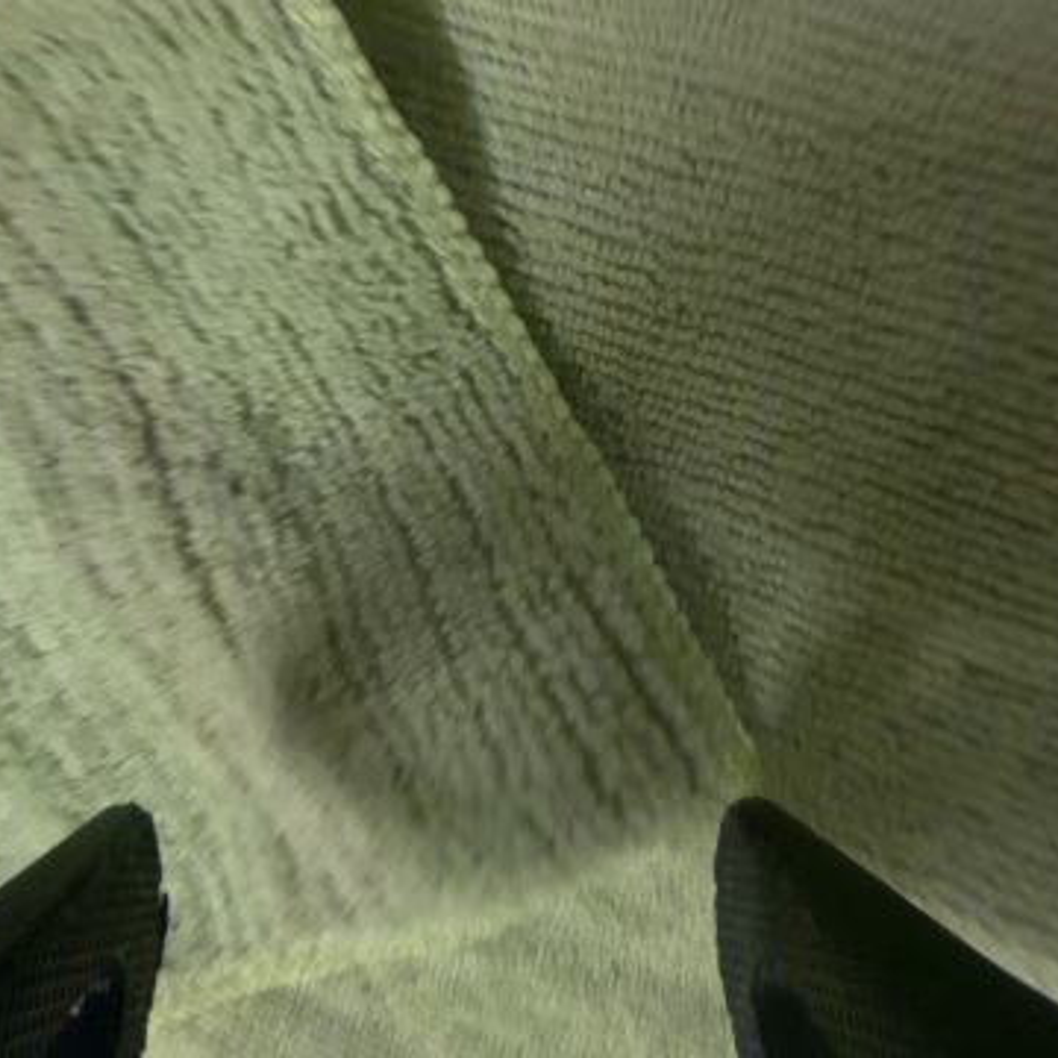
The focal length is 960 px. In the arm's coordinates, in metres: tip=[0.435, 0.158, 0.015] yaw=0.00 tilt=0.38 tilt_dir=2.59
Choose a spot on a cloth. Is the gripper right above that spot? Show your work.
Cloth: pixel (556, 421)
Going straight down, the gripper lands at: (489, 766)
Gap right in the image ≈ 0.007 m
Gap up in the image ≈ 0.043 m
Image right, in the arm's axes = (cos(yaw), sin(yaw)) = (cos(0.00), sin(0.00)) = (1.000, 0.000)
Image up, in the arm's axes = (-sin(yaw), cos(yaw)) = (0.000, 1.000)
Move = gap right × image right + gap up × image up = 0.007 × (1.000, 0.000) + 0.043 × (0.000, 1.000) = (0.007, 0.043) m
Target = tip + move = (0.435, 0.158) + (0.007, 0.043) = (0.442, 0.201) m
Length of the move = √(0.007² + 0.043²) = 0.044 m
Lined up (within 0.02 m)? 0.044 ≥ 0.02, so no
